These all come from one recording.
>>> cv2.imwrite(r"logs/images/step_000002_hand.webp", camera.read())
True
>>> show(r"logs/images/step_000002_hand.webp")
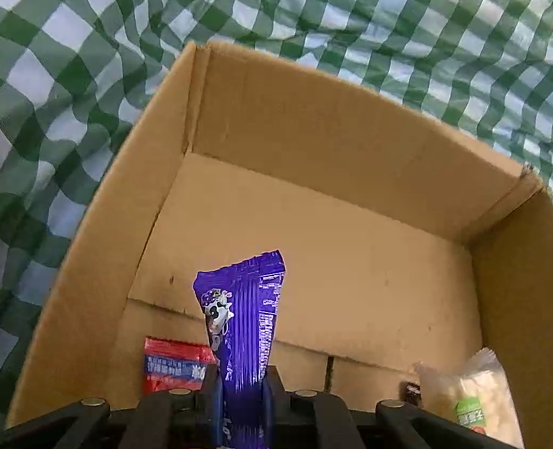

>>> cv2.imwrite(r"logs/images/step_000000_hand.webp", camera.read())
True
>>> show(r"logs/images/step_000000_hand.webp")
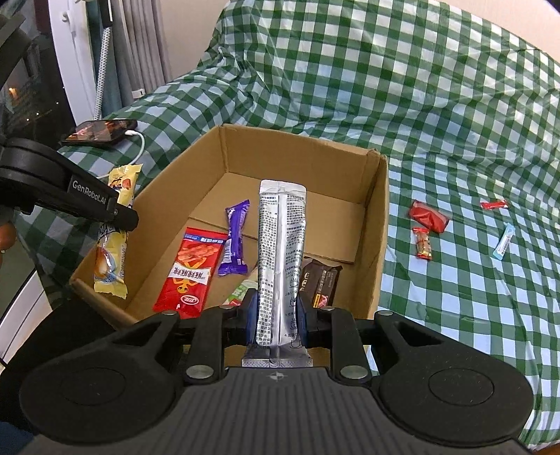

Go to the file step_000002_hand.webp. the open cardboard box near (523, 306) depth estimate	0.251 m
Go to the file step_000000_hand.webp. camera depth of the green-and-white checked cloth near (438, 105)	0.484 m
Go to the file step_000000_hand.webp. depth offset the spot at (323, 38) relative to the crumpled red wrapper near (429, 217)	0.082 m
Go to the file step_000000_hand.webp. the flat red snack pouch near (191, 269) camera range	0.322 m
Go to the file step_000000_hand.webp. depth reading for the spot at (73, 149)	0.323 m
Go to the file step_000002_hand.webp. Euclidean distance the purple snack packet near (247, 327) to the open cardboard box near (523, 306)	0.226 m
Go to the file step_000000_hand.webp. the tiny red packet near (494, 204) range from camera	0.452 m
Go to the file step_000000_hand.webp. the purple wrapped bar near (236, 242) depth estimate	0.341 m
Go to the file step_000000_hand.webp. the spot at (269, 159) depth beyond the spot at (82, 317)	0.142 m
